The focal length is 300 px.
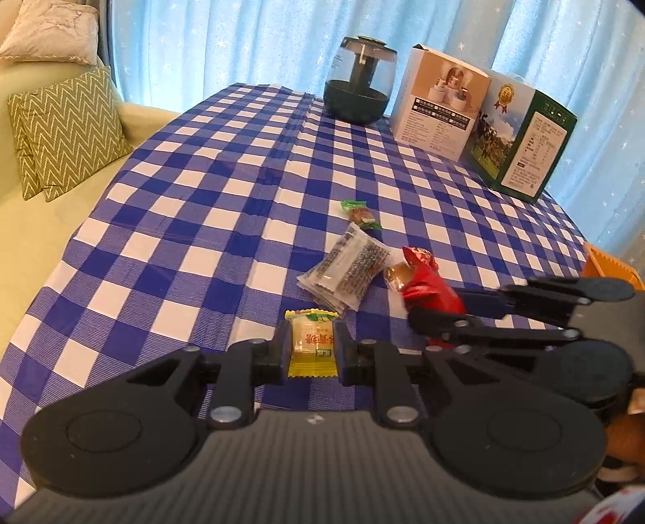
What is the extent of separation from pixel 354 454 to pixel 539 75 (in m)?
0.889

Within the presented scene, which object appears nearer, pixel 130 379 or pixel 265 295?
pixel 130 379

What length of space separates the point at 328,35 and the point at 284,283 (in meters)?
0.758

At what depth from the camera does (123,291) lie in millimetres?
189

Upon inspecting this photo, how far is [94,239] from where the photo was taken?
21.2cm

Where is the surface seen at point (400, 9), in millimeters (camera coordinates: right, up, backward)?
(228, 648, -572)

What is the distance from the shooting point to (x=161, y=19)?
72.9 centimetres

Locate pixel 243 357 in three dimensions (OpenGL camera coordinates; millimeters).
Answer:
(-22, -32, -88)

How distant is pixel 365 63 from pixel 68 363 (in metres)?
0.596

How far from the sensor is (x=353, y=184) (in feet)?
1.151

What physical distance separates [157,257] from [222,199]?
95 millimetres

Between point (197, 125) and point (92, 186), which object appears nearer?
point (197, 125)

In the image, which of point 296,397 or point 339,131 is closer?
point 296,397

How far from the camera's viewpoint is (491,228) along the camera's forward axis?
1.178 feet

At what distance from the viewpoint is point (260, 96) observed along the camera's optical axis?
0.551 meters

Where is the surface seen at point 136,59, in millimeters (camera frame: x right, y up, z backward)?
(-717, 787, -863)

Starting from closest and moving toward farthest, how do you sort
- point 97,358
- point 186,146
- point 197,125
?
point 97,358, point 186,146, point 197,125

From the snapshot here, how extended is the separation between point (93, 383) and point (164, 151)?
284mm

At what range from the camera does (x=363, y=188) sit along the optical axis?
1.141 ft

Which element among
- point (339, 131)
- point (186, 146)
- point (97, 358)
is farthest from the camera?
point (339, 131)

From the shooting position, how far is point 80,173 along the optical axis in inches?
29.32

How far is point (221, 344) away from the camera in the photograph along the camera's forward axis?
182 mm

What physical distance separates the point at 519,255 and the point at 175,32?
1.187 metres
